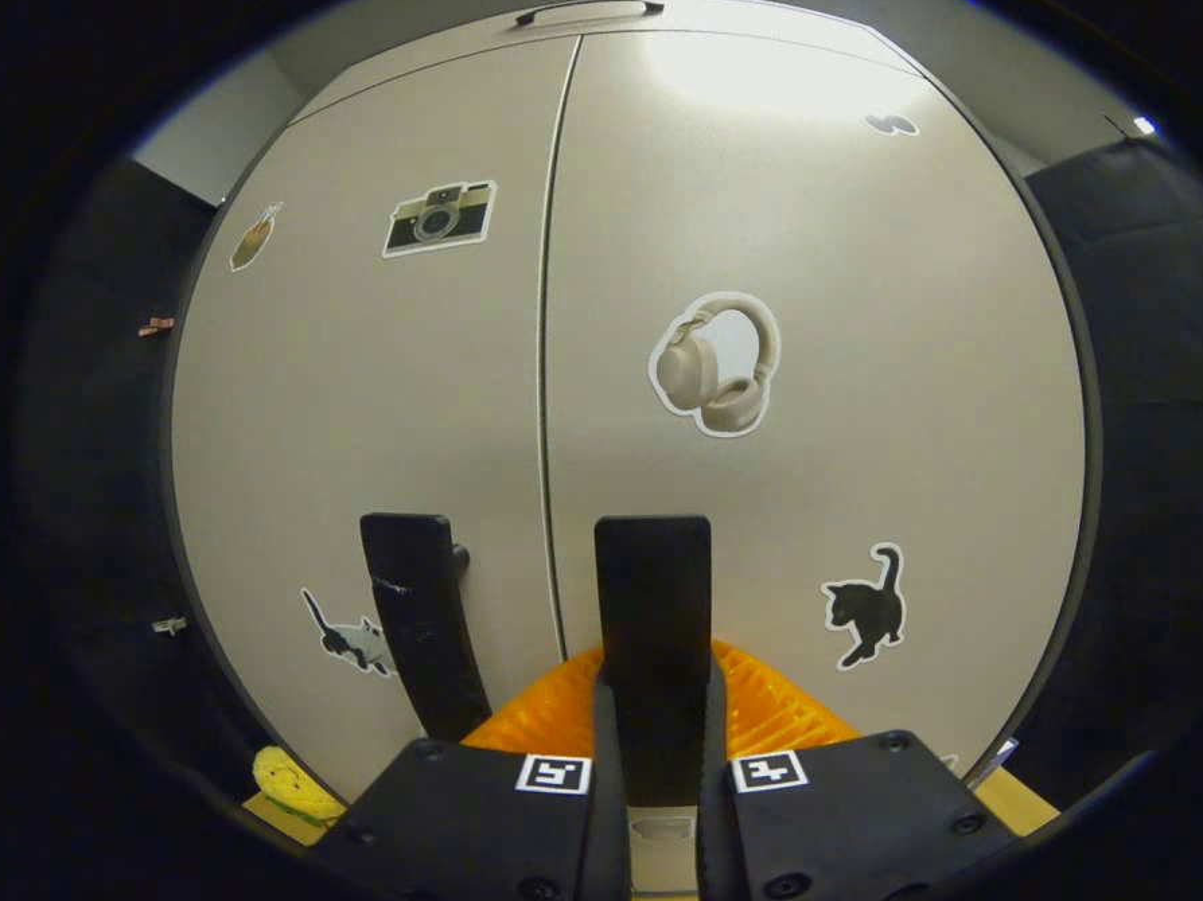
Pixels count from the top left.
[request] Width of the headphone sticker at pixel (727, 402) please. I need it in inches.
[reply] Something like 1.6 inches.
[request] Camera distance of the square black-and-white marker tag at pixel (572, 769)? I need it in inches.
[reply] 2.4 inches.
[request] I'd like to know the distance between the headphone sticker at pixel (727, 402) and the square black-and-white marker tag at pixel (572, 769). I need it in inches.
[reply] Somewhere around 4.9 inches.
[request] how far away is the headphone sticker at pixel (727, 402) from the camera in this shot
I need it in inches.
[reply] Maybe 5.5 inches.
